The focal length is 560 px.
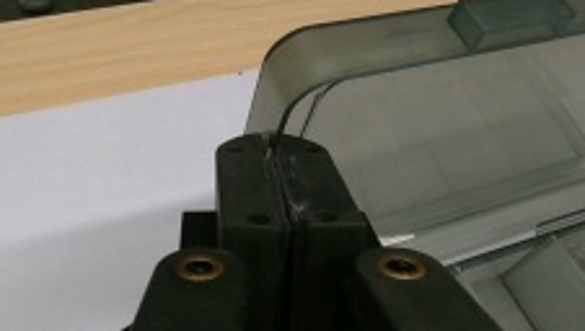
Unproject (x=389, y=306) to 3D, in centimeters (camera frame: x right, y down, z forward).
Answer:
(1.1, 1.7, 6.8)

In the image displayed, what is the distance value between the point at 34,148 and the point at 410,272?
24.1 centimetres

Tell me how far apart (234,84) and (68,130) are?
9.6cm

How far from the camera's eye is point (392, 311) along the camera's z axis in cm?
6.7

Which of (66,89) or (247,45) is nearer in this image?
(66,89)

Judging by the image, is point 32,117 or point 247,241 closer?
point 247,241

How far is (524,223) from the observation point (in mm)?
244

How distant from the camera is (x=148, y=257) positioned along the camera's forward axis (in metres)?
0.245

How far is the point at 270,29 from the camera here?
38.8 cm

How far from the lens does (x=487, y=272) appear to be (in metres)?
0.264

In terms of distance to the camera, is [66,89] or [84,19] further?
[84,19]

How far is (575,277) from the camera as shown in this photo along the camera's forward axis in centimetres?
23.6

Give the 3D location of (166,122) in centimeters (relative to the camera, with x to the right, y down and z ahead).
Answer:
(-6.7, -2.3, 29.4)

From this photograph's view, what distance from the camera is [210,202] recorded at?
26.9cm

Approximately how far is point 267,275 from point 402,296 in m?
0.021

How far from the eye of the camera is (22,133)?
271mm

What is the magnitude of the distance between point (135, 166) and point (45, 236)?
0.056m
